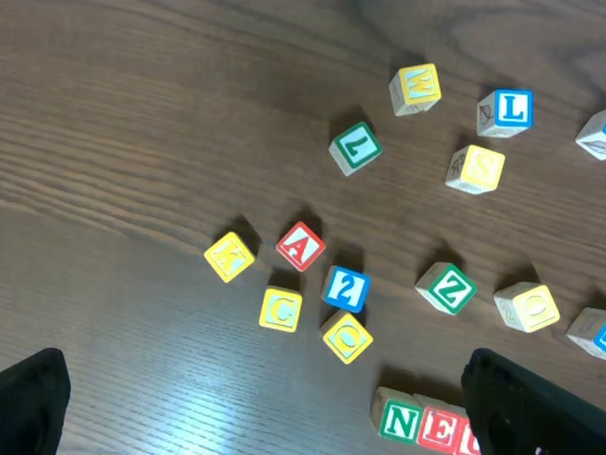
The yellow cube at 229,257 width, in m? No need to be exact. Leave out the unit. 0.03
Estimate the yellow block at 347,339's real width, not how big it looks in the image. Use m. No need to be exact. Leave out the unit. 0.03
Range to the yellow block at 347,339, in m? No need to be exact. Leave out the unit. 0.32
